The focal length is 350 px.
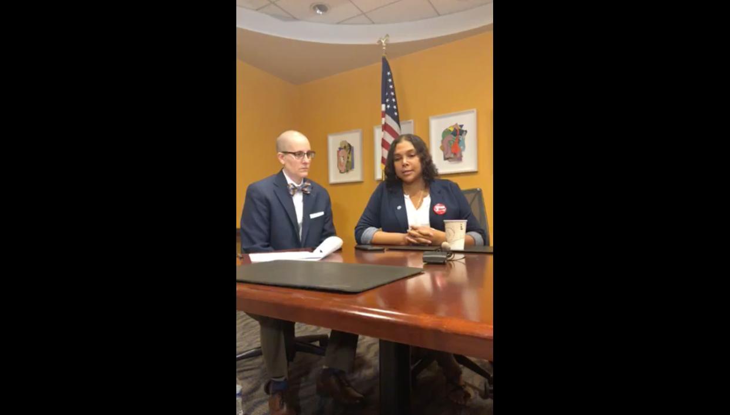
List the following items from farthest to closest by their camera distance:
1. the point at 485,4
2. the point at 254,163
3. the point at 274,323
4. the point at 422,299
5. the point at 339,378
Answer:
the point at 254,163
the point at 485,4
the point at 339,378
the point at 274,323
the point at 422,299

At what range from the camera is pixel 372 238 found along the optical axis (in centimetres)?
172

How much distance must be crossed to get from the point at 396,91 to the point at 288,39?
44.7 inches

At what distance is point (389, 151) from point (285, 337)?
3.75ft

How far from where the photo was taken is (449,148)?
129 inches

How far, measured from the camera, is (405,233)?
190cm

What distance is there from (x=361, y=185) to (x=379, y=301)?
3.26m

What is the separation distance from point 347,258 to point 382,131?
230cm

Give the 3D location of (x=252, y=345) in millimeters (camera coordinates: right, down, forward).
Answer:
(-673, 828, 2098)

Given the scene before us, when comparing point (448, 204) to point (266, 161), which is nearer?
point (448, 204)

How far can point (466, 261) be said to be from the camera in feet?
3.32

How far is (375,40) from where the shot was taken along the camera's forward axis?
10.7ft

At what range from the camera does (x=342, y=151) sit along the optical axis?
3830mm

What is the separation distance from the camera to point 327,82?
12.9ft

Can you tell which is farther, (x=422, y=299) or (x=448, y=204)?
(x=448, y=204)

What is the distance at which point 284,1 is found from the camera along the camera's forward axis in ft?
9.32

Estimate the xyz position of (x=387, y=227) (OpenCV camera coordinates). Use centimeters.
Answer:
(12, 11, 198)

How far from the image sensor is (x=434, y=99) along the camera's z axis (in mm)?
3355

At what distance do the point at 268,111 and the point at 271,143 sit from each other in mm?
343

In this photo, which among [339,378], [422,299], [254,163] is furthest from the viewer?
[254,163]

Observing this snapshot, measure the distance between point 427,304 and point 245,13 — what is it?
3178 millimetres

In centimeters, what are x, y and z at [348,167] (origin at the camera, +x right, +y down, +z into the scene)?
(-18, -43, 382)

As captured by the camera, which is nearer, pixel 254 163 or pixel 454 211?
pixel 454 211
